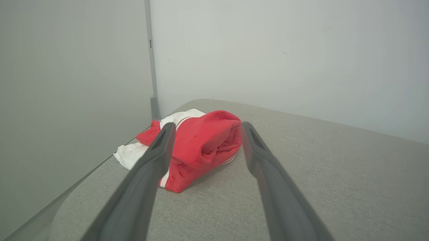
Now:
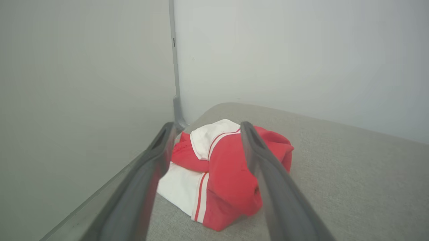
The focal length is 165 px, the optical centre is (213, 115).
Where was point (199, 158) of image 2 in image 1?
hidden
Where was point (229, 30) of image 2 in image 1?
[201, 33]
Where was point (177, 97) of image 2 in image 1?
[154, 97]
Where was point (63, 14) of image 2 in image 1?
[40, 11]
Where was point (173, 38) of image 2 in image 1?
[150, 40]
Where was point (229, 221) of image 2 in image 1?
[187, 183]
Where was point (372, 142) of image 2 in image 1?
[318, 126]
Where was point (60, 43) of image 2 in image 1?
[36, 37]
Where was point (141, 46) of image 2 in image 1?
[117, 45]
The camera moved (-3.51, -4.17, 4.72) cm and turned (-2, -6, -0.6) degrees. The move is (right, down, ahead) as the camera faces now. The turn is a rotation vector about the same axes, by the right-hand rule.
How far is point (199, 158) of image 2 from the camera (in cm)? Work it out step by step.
In image 1: hidden, so can't triangulate
Depth: about 28.8 cm
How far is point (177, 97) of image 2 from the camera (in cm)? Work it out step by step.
In image 1: (154, 97)
Lens distortion: small
With the camera's turn undone = (154, 97) rotated by (2, 6, 0.6) degrees = (173, 91)
Disparity in y = 91 - 97 = -6 px, too small to triangulate
Depth: about 89.7 cm
